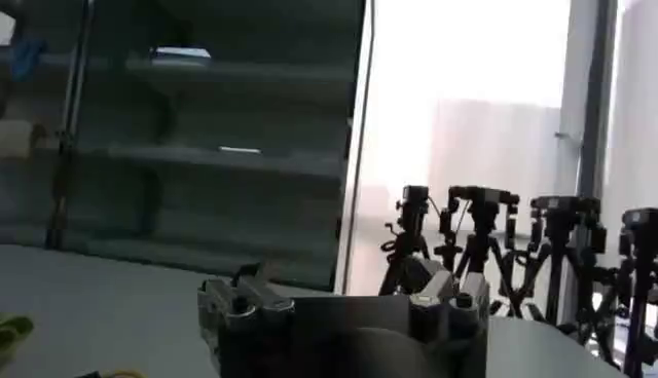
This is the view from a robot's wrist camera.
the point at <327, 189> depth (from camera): 1.49 m.
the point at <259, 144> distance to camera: 1.57 m.
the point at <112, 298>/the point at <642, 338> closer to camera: The point at <112, 298>.
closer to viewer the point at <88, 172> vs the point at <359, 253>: The point at <88, 172>.
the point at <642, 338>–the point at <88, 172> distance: 1.96 m.
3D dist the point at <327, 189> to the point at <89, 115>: 0.93 m.
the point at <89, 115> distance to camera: 1.20 m.
